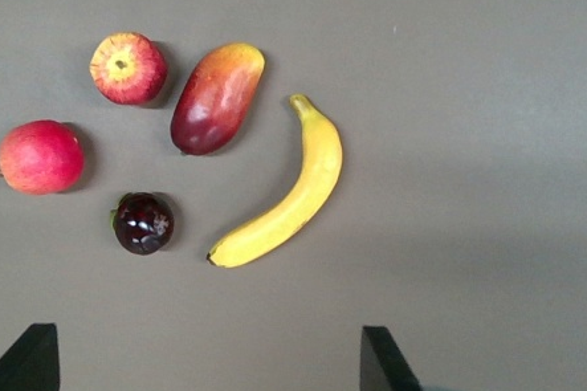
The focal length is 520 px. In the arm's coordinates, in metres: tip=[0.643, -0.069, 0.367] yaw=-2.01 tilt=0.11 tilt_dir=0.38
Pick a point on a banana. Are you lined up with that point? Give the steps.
Banana: pixel (268, 231)
Spot straight below the gripper: (259, 214)
Error right in the image ≈ 0.009 m
Error up in the image ≈ -0.015 m
Image right, in the arm's axes = (cos(yaw), sin(yaw)) = (cos(-2.01), sin(-2.01)) = (-0.425, -0.905)
Image up, in the arm's axes = (-sin(yaw), cos(yaw)) = (0.905, -0.425)
Move = error right × image right + error up × image up = 0.009 × (-0.425, -0.905) + (-0.015) × (0.905, -0.425) = (-0.017, -0.002) m
Goal = tip + move = (0.643, -0.069) + (-0.017, -0.002) = (0.626, -0.071) m
Length of the move = √((-0.017)² + (-0.002)²) = 0.017 m
Lined up (within 0.02 m)? 0.017 < 0.02, so yes
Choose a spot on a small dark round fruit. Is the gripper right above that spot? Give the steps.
Small dark round fruit: pixel (141, 219)
Spot straight below the gripper: (259, 214)
Error right in the image ≈ -0.113 m
Error up in the image ≈ 0.000 m
Image right, in the arm's axes = (cos(yaw), sin(yaw)) = (cos(-2.01), sin(-2.01)) = (-0.425, -0.905)
Image up, in the arm's axes = (-sin(yaw), cos(yaw)) = (0.905, -0.425)
Move = error right × image right + error up × image up = -0.113 × (-0.425, -0.905) + 0.000 × (0.905, -0.425) = (0.048, 0.102) m
Goal = tip + move = (0.643, -0.069) + (0.048, 0.102) = (0.691, 0.033) m
Length of the move = √(0.048² + 0.102²) = 0.113 m
Lined up (within 0.02 m)? 0.113 ≥ 0.02, so no
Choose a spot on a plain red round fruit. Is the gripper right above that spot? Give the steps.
Plain red round fruit: pixel (41, 155)
Spot straight below the gripper: (259, 214)
Error right in the image ≈ -0.203 m
Error up in the image ≈ 0.064 m
Image right, in the arm's axes = (cos(yaw), sin(yaw)) = (cos(-2.01), sin(-2.01)) = (-0.425, -0.905)
Image up, in the arm's axes = (-sin(yaw), cos(yaw)) = (0.905, -0.425)
Move = error right × image right + error up × image up = -0.203 × (-0.425, -0.905) + 0.064 × (0.905, -0.425) = (0.144, 0.157) m
Goal = tip + move = (0.643, -0.069) + (0.144, 0.157) = (0.787, 0.088) m
Length of the move = √(0.144² + 0.157²) = 0.213 m
Lined up (within 0.02 m)? 0.213 ≥ 0.02, so no
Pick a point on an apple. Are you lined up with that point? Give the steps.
Apple: pixel (126, 65)
Spot straight below the gripper: (259, 214)
Error right in the image ≈ -0.117 m
Error up in the image ≈ 0.145 m
Image right, in the arm's axes = (cos(yaw), sin(yaw)) = (cos(-2.01), sin(-2.01)) = (-0.425, -0.905)
Image up, in the arm's axes = (-sin(yaw), cos(yaw)) = (0.905, -0.425)
Move = error right × image right + error up × image up = -0.117 × (-0.425, -0.905) + 0.145 × (0.905, -0.425) = (0.181, 0.044) m
Goal = tip + move = (0.643, -0.069) + (0.181, 0.044) = (0.824, -0.025) m
Length of the move = √(0.181² + 0.044²) = 0.186 m
Lined up (within 0.02 m)? 0.186 ≥ 0.02, so no
